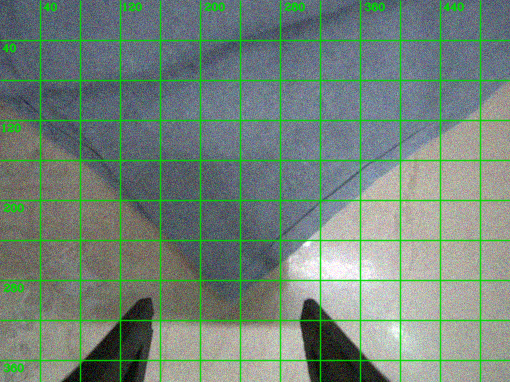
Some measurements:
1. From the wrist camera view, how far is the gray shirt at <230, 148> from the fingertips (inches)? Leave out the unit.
2.6
